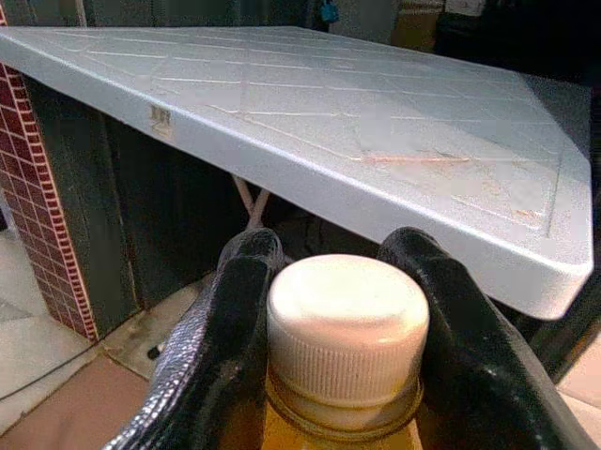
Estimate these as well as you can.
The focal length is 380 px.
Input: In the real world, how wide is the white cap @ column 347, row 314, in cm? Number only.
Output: 2.6
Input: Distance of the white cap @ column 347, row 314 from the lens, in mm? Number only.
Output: 63
